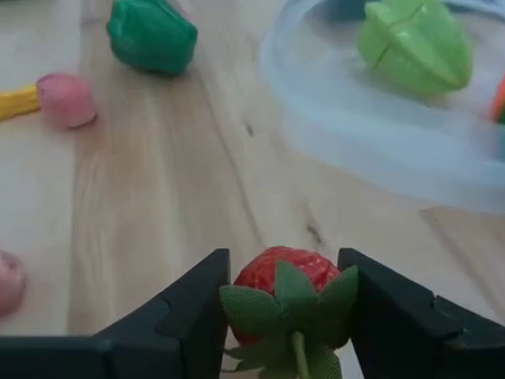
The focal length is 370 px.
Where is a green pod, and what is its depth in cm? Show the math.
Pixel: (152, 35)
Edges: (109, 22), (195, 42)
Apparent size = sqrt((195 - 109)**2 + (42 - 22)**2) = 88 px
True size ~ 5.2 cm
Depth = focal length * true size / apparent size = 370 * 5.2 / 88 = 21.9 cm
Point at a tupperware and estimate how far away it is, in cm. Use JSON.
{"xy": [425, 146], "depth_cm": 14.0}
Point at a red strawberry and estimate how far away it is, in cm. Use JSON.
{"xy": [255, 276], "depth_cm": 9.3}
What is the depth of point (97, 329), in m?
0.132
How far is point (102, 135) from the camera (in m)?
0.200
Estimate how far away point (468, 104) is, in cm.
23.0
